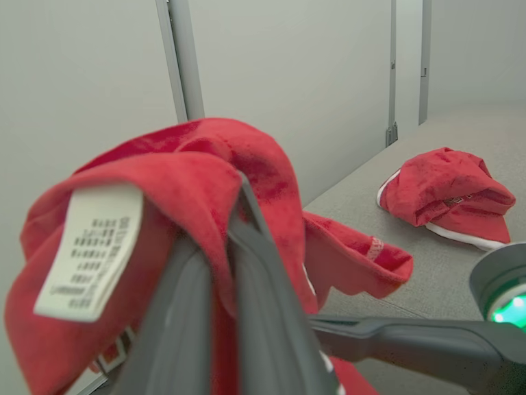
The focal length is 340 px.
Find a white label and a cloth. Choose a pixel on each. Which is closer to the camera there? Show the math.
White label: pixel (104, 212), depth ~ 8.3 cm
Cloth: pixel (442, 193), depth ~ 42.6 cm
Depths: 8.3 < 42.6
Closer: white label
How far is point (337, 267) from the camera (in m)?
0.170
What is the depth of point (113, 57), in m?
0.594
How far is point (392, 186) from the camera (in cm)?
51.1
